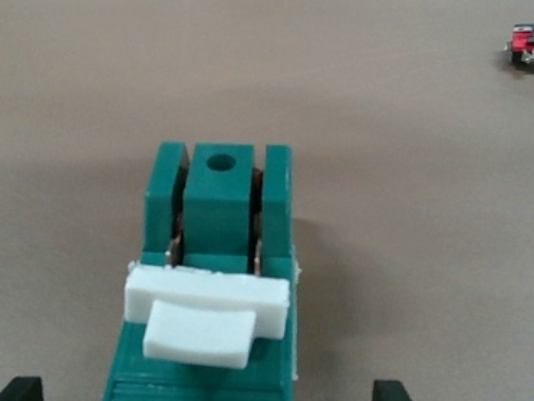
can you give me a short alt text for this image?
a green switch-like device with a white handle on a plain tan surface.
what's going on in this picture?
a green device with a white handle across it sits on a plain brownish surface, with a small red and black object at the far right edge and two dark tips poking in at the bottom.
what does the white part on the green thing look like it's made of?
plastic, by the look of it
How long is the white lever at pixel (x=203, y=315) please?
3.7 cm
